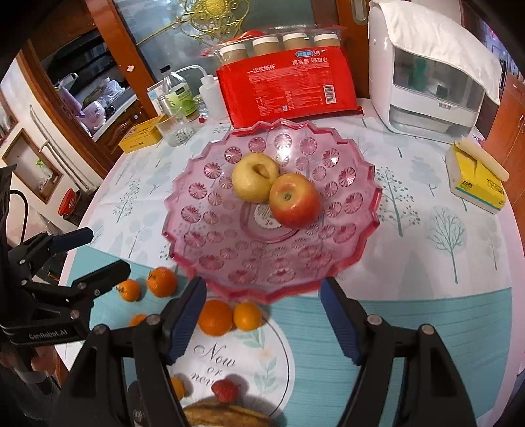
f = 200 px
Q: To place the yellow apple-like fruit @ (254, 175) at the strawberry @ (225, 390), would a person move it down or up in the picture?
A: down
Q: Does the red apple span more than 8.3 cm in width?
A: no
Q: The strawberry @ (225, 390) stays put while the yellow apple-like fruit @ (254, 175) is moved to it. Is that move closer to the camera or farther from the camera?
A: closer
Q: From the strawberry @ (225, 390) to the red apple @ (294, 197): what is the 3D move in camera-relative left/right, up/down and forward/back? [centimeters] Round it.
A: right: 8 cm, up: 22 cm and forward: 7 cm
